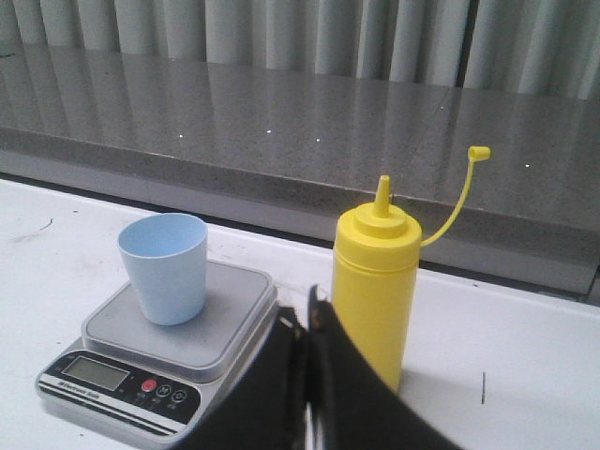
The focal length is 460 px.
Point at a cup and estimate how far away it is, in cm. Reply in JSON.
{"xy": [161, 246], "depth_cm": 42.5}
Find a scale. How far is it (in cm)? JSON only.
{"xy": [138, 380], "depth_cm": 38.6}
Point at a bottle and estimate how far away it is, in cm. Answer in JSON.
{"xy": [378, 244], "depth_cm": 30.9}
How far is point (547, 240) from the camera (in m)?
0.495
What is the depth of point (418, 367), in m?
0.433
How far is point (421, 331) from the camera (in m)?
0.474
